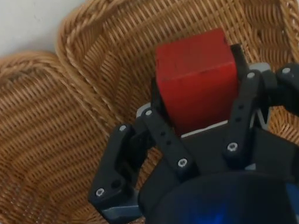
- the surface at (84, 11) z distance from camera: 27.4 centimetres.
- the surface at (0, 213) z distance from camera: 42.6 centimetres.
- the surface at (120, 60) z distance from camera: 36.1 centimetres.
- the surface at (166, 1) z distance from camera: 33.1 centimetres.
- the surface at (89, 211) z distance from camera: 50.5 centimetres.
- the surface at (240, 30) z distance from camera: 35.6 centimetres.
